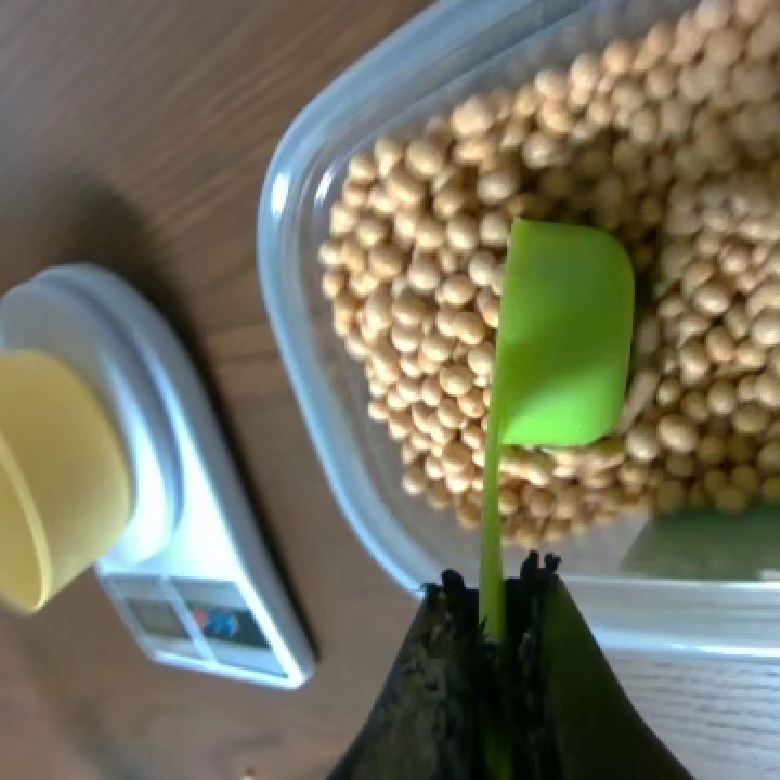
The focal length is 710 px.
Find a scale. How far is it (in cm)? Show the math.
Location: (185, 573)
Opposite edges: (52, 270), (241, 679)
Apparent size = √((241 - 52)² + (679 - 270)²) = 451 px
Physical size ≈ 22.0 cm
Depth = focal length · physical size / apparent size = 710 · 22.0 / 451 = 34.6 cm
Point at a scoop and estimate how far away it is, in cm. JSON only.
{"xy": [570, 274], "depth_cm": 12.5}
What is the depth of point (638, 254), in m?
0.13
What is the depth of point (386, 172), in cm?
14.7
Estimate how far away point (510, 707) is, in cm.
6.7
